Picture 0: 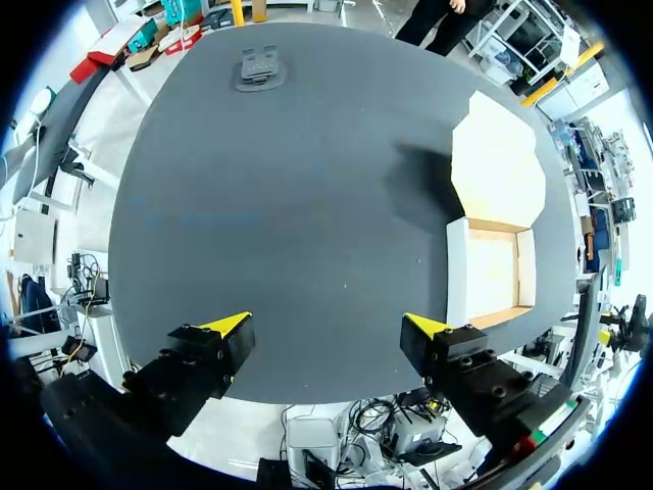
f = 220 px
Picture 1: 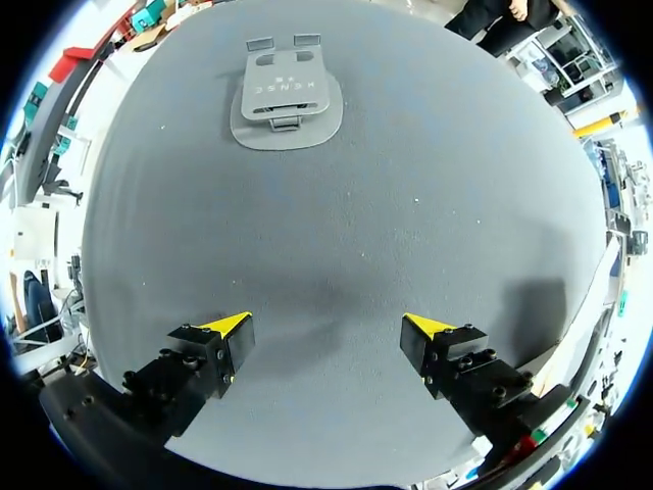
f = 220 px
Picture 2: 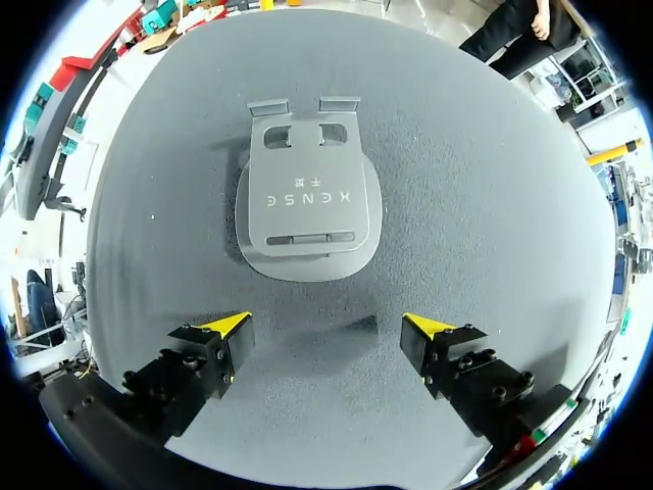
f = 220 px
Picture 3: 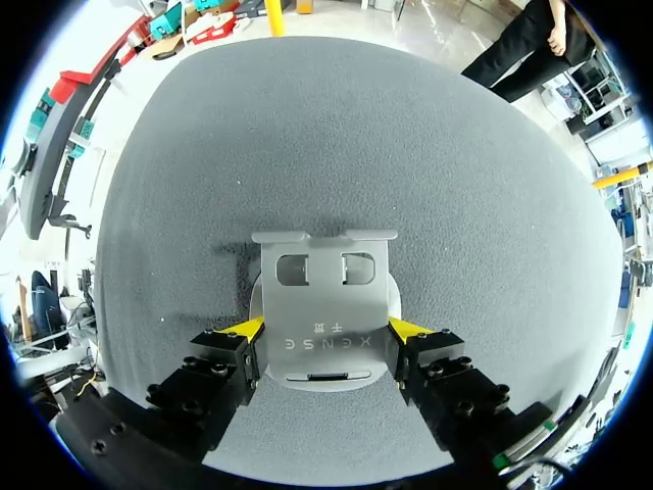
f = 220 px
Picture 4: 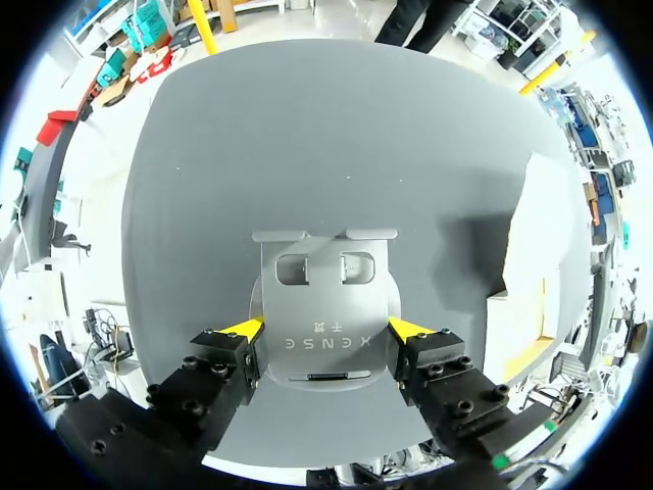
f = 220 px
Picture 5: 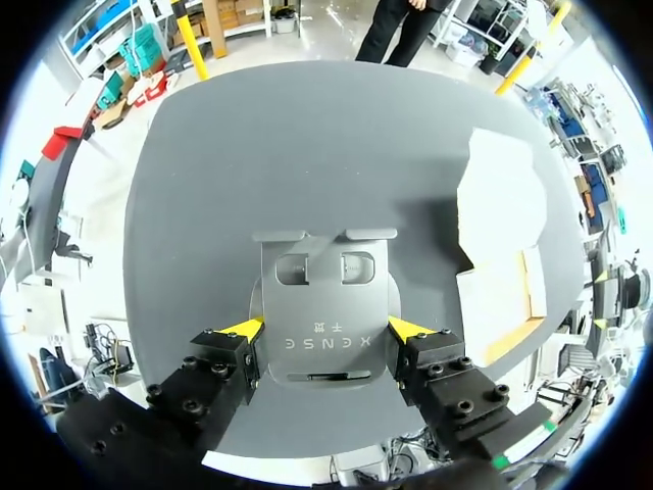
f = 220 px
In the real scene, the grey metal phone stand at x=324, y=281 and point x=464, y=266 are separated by 26.3 centimeters, point to point.
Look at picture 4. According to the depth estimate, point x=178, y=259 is 20.4 centimeters from the camera.
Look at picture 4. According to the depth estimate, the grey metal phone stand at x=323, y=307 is 9.5 centimeters from the camera.
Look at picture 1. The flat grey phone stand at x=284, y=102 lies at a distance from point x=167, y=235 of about 12.3 centimeters.
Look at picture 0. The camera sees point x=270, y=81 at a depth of 26.3 centimeters.
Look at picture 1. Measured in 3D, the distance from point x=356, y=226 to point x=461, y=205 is 8.9 centimeters.
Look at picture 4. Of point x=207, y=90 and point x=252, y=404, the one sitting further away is point x=207, y=90.
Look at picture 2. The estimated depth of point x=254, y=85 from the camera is 12.3 centimeters.
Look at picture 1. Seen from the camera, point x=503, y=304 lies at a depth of 14.8 centimeters.
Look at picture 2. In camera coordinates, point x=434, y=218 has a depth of 12.4 centimeters.
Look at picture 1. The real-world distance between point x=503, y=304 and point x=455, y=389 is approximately 15.8 centimeters.
